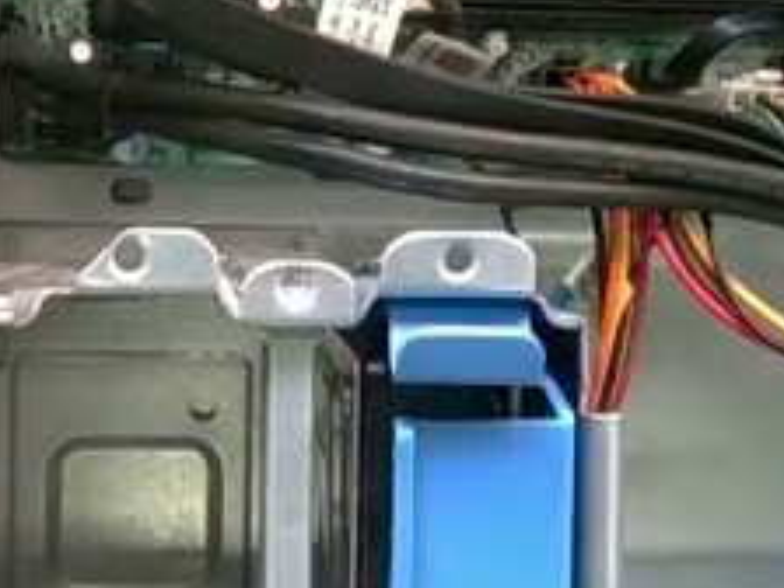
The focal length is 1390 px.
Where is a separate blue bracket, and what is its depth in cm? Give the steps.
Position in the image: (484, 484)
Opposite edges: (393, 476), (575, 476)
Apparent size = 575 - 393 = 182 px
Actual size ≈ 2.1 cm
Distance = focal length · actual size / apparent size = 1390 · 2.1 / 182 = 16.0 cm
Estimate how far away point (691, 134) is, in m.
0.24
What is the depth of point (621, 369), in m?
0.25
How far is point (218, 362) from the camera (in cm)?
30.6
